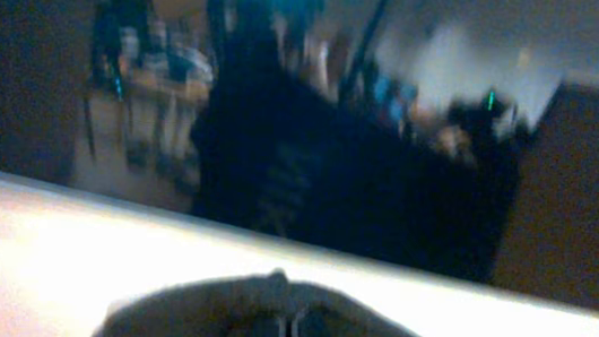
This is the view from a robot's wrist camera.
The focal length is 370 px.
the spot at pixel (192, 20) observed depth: 39.9 cm
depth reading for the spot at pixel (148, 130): 41.4 cm
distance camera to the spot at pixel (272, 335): 6.8 cm
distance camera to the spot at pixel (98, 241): 37.9 cm
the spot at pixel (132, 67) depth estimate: 40.1 cm
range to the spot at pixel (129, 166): 42.0 cm
